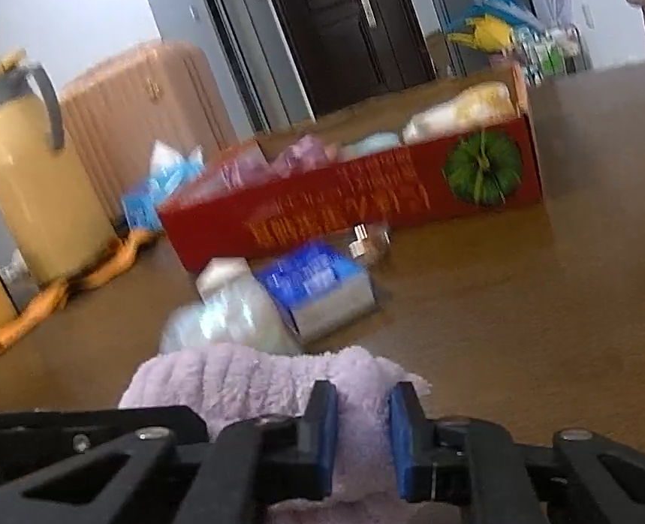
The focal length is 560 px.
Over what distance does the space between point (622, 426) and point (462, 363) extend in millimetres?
89

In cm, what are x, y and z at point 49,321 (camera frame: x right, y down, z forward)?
(-30.2, 6.5, 56.5)

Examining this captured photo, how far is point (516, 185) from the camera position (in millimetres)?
383

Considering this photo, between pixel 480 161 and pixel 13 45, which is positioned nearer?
pixel 480 161

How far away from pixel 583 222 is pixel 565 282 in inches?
2.82

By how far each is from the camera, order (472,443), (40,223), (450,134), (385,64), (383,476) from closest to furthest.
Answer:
1. (472,443)
2. (383,476)
3. (450,134)
4. (40,223)
5. (385,64)

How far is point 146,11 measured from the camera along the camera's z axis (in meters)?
2.740

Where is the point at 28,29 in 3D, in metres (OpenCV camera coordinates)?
(-1.830, -1.415, 2.886)

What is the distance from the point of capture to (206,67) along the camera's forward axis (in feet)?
2.758

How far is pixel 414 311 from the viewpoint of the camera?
12.52 inches

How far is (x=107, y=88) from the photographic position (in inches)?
29.77

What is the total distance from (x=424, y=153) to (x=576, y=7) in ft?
6.341

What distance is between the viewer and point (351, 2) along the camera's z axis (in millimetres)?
4528

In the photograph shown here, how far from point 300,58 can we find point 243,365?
5.041 metres

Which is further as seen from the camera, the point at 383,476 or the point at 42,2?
the point at 42,2

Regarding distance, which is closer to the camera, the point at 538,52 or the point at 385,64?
the point at 538,52

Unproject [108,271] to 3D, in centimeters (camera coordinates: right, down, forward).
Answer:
(-25.2, 1.1, 62.7)

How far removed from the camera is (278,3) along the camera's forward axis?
183.17 inches

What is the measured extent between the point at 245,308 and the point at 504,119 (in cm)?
22.0

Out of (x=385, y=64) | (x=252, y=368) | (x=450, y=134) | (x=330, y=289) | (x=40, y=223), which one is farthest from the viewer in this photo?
(x=385, y=64)

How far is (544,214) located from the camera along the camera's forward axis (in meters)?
0.368

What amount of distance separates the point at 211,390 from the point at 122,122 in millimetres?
718

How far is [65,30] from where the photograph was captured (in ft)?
9.345
